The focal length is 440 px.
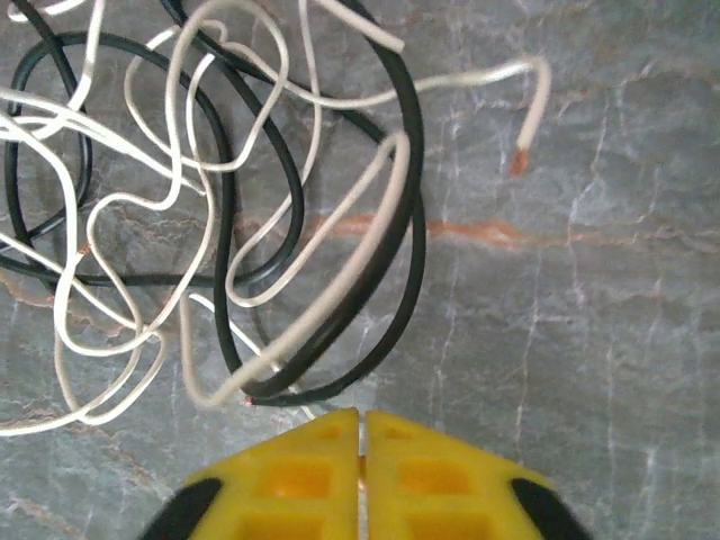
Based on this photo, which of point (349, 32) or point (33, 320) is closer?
point (349, 32)

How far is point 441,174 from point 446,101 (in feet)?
0.06

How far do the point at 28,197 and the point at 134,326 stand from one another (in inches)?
2.60

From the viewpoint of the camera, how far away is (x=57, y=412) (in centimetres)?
13.6

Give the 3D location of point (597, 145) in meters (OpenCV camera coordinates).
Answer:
(0.053, -0.028, 0.100)

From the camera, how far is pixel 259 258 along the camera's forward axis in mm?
122

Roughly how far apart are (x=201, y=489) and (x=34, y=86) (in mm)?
161

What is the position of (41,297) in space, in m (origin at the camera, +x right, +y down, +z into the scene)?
(-0.106, 0.010, 0.143)

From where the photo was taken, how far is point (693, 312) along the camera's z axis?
0.09m

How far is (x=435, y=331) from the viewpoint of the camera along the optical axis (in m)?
0.11

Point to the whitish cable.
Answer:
[170, 169]

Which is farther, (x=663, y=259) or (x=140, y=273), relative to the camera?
(x=140, y=273)

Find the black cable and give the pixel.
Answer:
[412, 225]

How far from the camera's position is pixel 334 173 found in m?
0.12

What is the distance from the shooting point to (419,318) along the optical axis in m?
0.11

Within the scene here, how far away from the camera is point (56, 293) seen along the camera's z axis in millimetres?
126

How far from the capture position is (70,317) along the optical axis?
0.14 metres

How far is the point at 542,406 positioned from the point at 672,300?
0.117 feet

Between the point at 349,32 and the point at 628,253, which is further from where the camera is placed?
the point at 349,32
